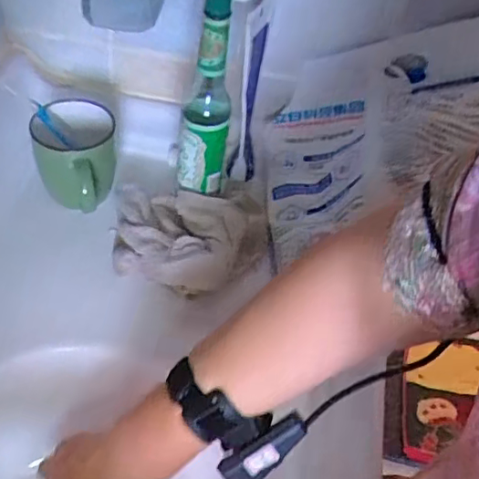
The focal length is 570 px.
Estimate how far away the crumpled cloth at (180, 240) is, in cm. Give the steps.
Endpoints: (113, 240), (267, 240)
Actual size ~ 15.8 cm
Size in pixels = 267 - 113 = 154 px
Depth = focal length * actual size / size in pixels = 570 * 15.8 / 154 = 58.5 cm
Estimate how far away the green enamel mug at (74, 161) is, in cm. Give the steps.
Endpoints: (75, 99), (75, 210)
Actual size ~ 11.7 cm
Size in pixels = 210 - 99 = 111 px
Depth = focal length * actual size / size in pixels = 570 * 11.7 / 111 = 60.1 cm
